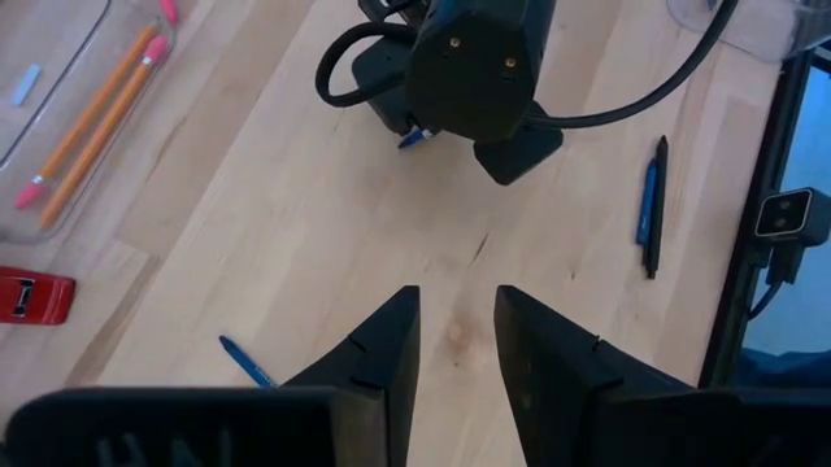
How much higher or lower than the tool line is the dark blue pen seen at (243, 361), as seen by the wrist camera (millimetres)? A rough figure will do. Reply in plain English.
Measured in the wrist cam image, the dark blue pen seen at (243, 361)'s vertical distance from the end effector's aim line is 154 mm down.
Distance from the jaw tips to the dark blue pen seen at (243, 361) along the approach axis (millimetres)? A rough figure will do. Reply in plain English.
Projected onto the approach axis, the distance from the fingertips to the dark blue pen seen at (243, 361) comes to 186 mm.
How far is it, along the gripper's heading, from the fingertips to the black pen seen at (662, 155) (millimetres)? A rough figure will do. Reply in plain English.
The black pen seen at (662, 155) lies ahead of the gripper tips, along the gripper axis, by 320 mm.
Need the left-right offset of the dark blue pen seen at (243, 361) wrt the fingertips. Answer in millimetres. A rough figure will do. Reply in plain English.
Taken left-right from the claw, the dark blue pen seen at (243, 361) is located 153 mm left.
Would lining up on the black pen seen at (662, 155) mean heading right? (Y/N)
Y
